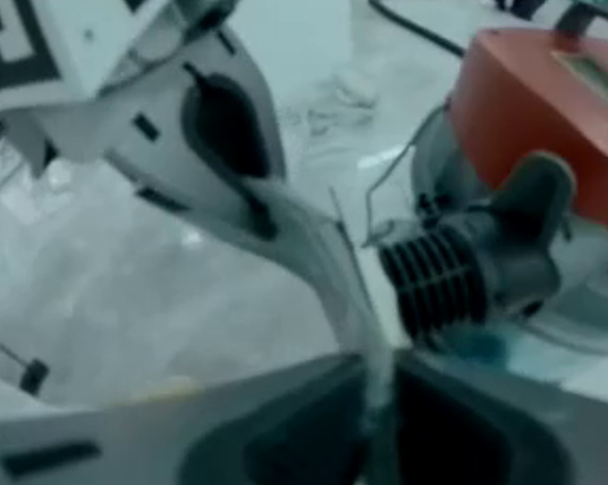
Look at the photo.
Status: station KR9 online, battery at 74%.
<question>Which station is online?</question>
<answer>The station online is KR9.</answer>
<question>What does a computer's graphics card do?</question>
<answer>It processes and renders the images shown on the screen.</answer>
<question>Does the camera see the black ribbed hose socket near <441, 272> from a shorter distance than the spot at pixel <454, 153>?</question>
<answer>Yes</answer>
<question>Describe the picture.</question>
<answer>A blurry, blue-tinted close-up shows pale gripper fingers at the bottom and upper left, beside a red and grey object with a black ribbed part, over a pale surface.</answer>
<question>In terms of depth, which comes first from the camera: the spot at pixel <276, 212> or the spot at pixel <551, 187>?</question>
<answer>The spot at pixel <551, 187> is nearer.</answer>
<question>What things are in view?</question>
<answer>There are pale gripper fingers with dark openings, part of a black-and-white square marker, a red and grey object with a black ribbed part, and a dark cable.</answer>
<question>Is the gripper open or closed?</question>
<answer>Closed, or nearly so.</answer>
